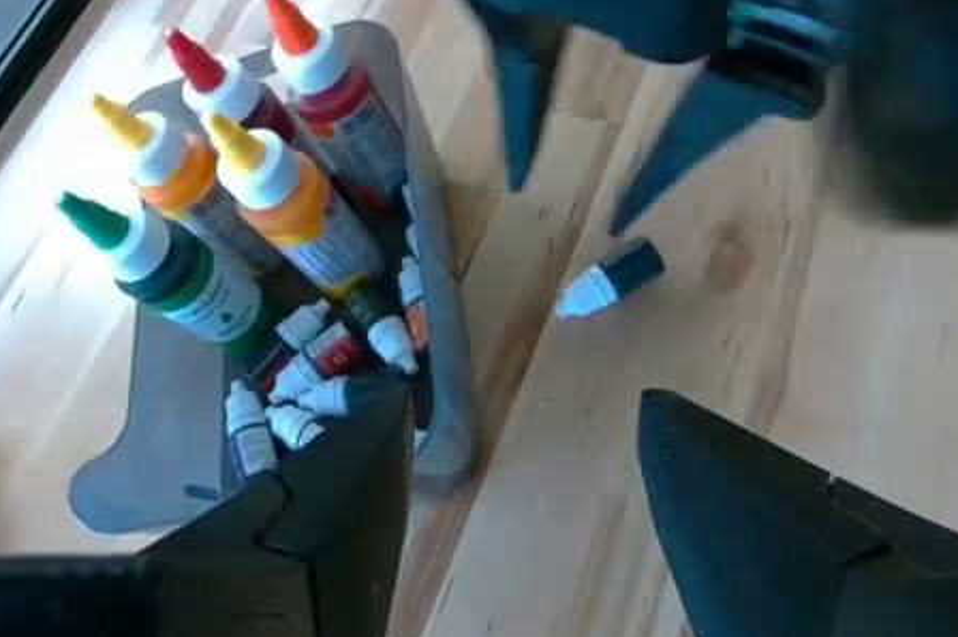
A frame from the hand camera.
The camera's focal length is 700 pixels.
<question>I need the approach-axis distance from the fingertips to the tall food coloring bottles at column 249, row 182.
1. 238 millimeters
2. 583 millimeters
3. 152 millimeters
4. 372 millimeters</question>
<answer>3. 152 millimeters</answer>
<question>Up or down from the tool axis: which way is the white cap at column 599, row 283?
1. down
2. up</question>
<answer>1. down</answer>
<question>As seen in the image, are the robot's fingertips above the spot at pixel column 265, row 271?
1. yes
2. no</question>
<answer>2. no</answer>
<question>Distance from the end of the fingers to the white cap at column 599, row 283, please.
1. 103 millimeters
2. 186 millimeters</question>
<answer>2. 186 millimeters</answer>
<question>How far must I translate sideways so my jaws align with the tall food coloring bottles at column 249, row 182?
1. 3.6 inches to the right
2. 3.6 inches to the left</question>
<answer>2. 3.6 inches to the left</answer>
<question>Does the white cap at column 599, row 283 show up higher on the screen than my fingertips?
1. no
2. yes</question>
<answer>2. yes</answer>
